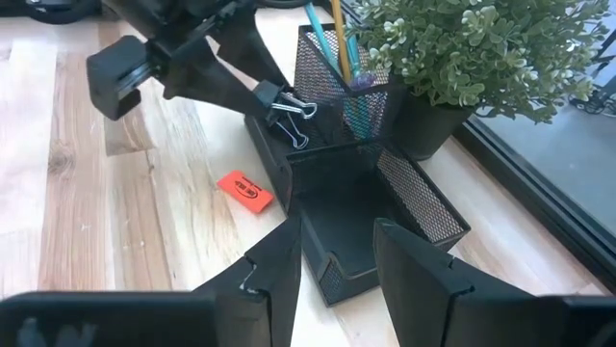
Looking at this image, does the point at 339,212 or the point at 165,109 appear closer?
the point at 339,212

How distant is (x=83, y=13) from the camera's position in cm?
41.9

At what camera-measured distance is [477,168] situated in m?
0.34

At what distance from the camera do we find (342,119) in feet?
0.85

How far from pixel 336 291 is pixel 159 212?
0.497 ft

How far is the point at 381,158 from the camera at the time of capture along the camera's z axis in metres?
0.29

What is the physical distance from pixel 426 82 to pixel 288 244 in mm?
209

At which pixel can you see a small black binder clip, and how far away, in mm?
(286, 109), 285 mm

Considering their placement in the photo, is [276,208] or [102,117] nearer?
[276,208]

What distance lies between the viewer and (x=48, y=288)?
0.20 meters

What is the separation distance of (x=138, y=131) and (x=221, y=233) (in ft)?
0.47

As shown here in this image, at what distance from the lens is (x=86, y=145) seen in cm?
28.2

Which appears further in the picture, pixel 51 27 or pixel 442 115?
pixel 51 27

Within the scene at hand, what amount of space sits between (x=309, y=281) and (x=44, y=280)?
0.18 m

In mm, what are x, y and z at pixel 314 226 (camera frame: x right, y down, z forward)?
(4, 43, 258)

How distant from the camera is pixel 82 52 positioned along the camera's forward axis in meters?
0.37

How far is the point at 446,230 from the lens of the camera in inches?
9.23

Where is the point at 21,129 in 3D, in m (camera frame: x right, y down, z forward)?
(-0.263, -0.042, 0.283)
